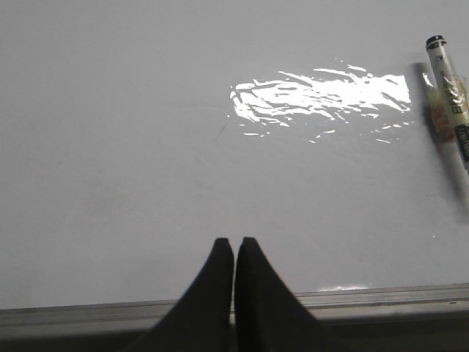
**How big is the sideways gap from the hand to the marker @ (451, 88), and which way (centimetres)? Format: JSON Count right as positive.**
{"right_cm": 18}

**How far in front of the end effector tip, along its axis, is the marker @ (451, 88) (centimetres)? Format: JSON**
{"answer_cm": 20}

